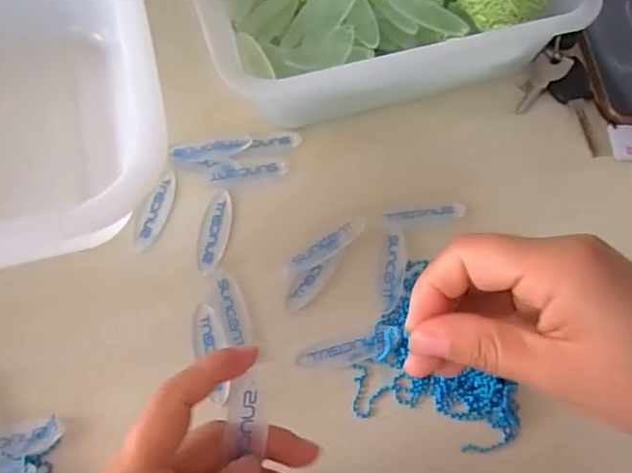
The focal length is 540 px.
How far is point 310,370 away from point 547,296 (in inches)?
5.69

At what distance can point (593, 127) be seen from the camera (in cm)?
36.6

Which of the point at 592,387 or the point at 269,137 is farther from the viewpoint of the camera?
the point at 269,137

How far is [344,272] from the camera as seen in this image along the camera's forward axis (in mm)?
316

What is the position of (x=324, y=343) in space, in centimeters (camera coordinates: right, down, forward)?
(0.5, 5.9, 29.5)

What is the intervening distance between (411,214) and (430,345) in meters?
0.144

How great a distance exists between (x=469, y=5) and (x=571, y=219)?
0.158 meters

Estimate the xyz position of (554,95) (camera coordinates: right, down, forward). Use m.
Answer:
(0.168, -0.099, 0.379)

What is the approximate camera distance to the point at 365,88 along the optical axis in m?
0.351

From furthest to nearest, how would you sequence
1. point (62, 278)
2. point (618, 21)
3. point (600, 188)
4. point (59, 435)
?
point (618, 21) → point (600, 188) → point (62, 278) → point (59, 435)

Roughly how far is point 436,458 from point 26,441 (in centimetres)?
20.6

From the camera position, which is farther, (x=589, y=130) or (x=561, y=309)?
(x=589, y=130)

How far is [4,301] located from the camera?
0.307m

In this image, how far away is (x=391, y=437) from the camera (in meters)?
0.274

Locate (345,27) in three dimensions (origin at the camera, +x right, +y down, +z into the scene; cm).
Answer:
(2.0, -13.6, 35.4)

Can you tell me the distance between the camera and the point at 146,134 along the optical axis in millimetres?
271

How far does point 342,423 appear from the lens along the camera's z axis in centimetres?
27.5

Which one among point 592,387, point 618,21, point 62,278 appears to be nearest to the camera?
point 592,387

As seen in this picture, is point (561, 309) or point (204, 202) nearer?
point (561, 309)

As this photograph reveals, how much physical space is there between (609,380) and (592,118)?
0.251 meters

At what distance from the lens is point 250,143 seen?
0.362 metres

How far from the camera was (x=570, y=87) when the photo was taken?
377 mm

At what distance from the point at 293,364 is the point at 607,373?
0.158m
